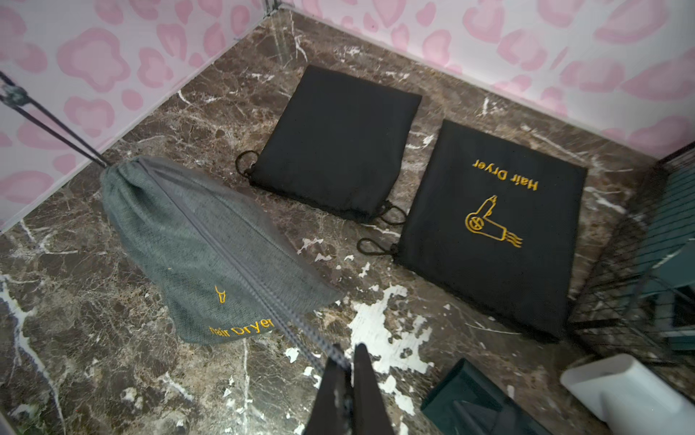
(1) Give the depth of point 244,376 relative to the camera. Answer in a sentence.
Solution: The distance from the camera to point 244,376 is 26.3 cm.
(2) How far apart, point to point, are point 462,317 and point 244,376? Answer in a sentence.
Solution: The vector from point 462,317 to point 244,376 has a length of 25.4 cm.
(3) what is distance between point 390,240 and point 161,138
Answer in a sentence.
Solution: As the crow flies, point 390,240 to point 161,138 is 39.4 cm.
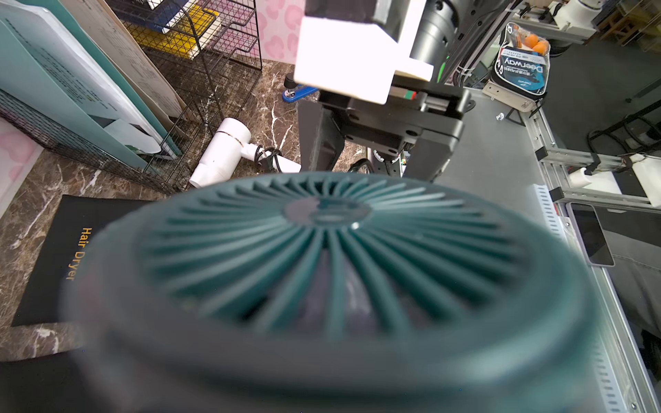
(4) Give the depth of the white hair dryer at 222,153 relative to the camera. Answer in a sentence.
Solution: The distance from the camera to the white hair dryer at 222,153 is 46.5 cm.
(5) How far apart, point to point, are point 155,41 and the white hair dryer at 222,153? Answer in a sentence.
Solution: The vector from point 155,41 to the white hair dryer at 222,153 has a length of 25.6 cm.
(6) what is distance between point 161,148 and point 264,93
Answer in a sentence.
Solution: As the crow flies, point 161,148 to point 264,93 is 29.5 cm.
